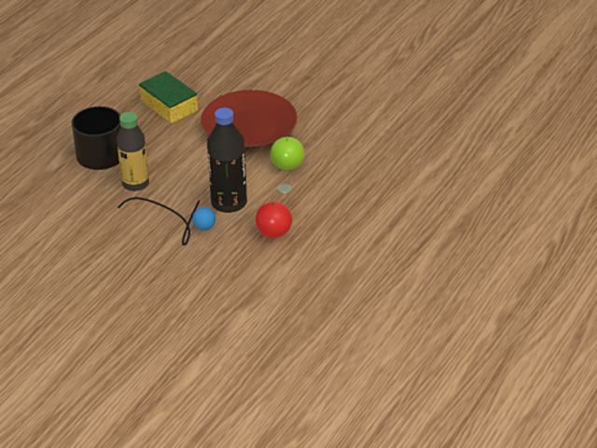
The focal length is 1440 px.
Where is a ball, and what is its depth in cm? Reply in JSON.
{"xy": [203, 218], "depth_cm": 242.8}
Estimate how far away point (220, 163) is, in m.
2.42
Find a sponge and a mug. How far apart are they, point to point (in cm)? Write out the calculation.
Sponge: pixel (168, 96), depth ≈ 268.4 cm
Mug: pixel (96, 137), depth ≈ 253.8 cm
Difference in the image plane ≈ 14.2 cm
Depth difference = 268.4 − 253.8 = 14.6 cm
Straight-line distance = √(difference in the image plane² + depth difference²) = √(14.2² + 14.6²) = 20.4 cm
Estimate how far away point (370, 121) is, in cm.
268.6
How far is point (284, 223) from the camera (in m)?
2.41
